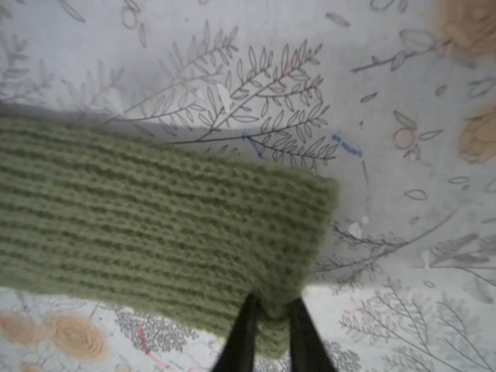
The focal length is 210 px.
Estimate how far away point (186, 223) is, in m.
0.090
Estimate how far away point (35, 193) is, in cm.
9.2
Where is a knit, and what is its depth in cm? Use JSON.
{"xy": [156, 229], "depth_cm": 9.2}
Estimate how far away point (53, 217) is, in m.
0.094
